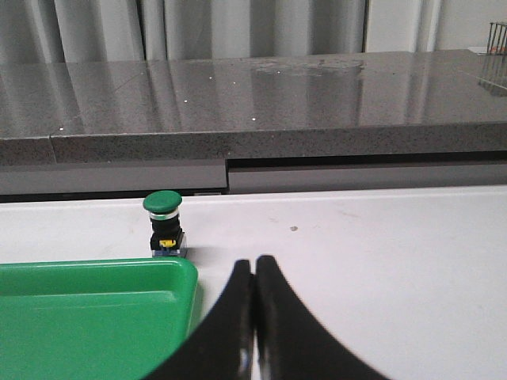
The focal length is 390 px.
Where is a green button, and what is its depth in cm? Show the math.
Position in the image: (161, 202)
Endpoints: (143, 201), (181, 201)
Size in the image = 181 - 143 = 38 px
Actual size: about 3.7 cm
Distance = focal length * actual size / size in the image = 390 * 3.7 / 38 = 38.0 cm
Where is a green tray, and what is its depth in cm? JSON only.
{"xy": [108, 320], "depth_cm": 35.5}
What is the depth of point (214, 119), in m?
0.56
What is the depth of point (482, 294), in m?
0.37
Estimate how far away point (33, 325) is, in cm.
35.1
